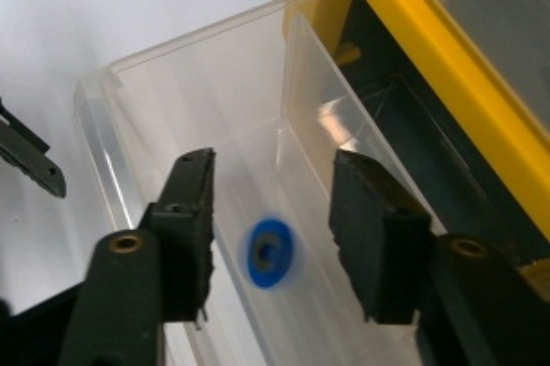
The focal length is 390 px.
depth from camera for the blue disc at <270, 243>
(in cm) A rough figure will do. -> 16
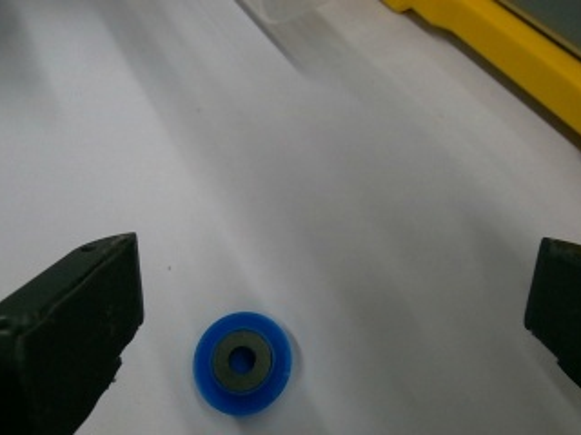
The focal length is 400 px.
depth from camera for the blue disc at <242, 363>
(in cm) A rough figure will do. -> 12
